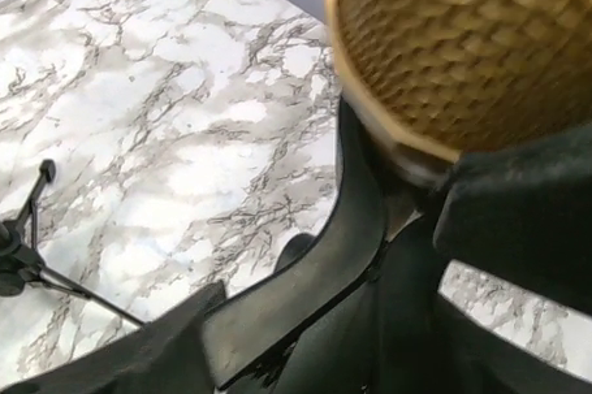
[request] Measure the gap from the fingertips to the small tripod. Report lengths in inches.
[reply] 11.5
